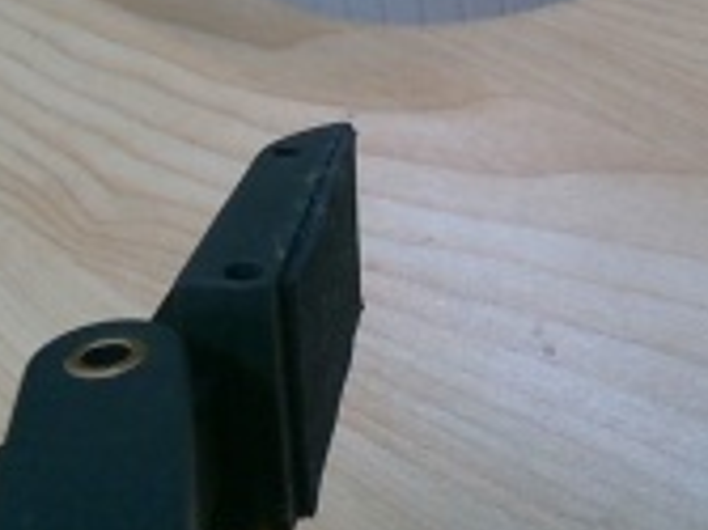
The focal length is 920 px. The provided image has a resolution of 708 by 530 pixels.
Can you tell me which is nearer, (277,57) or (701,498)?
(701,498)

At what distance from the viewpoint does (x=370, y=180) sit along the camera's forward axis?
204mm

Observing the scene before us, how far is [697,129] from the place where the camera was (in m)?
0.191

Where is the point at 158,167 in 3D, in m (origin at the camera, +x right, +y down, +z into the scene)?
(-0.045, -0.023, 0.222)

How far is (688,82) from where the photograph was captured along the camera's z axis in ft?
0.652

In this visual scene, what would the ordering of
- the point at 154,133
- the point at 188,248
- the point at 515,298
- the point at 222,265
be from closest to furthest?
the point at 222,265 → the point at 515,298 → the point at 188,248 → the point at 154,133

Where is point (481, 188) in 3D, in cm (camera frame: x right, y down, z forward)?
(2.7, -1.6, 19.6)

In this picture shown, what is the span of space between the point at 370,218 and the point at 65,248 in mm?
69

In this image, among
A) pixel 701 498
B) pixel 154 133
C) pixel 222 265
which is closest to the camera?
pixel 222 265

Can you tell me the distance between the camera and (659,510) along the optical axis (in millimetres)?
150

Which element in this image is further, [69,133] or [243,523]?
[69,133]

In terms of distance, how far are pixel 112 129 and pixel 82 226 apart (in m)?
0.030

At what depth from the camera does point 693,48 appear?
20.5cm

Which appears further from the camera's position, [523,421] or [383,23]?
[383,23]

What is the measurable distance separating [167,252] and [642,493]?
11.1 centimetres

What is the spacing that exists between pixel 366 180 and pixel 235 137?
3.7cm

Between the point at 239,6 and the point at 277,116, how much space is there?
46 millimetres

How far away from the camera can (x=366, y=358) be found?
18.0 centimetres

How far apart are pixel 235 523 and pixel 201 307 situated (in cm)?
2.0

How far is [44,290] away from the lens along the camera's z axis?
0.209m

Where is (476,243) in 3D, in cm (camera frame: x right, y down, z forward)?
(2.5, -0.4, 18.8)

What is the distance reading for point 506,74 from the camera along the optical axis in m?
0.213

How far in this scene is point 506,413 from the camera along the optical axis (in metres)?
0.166
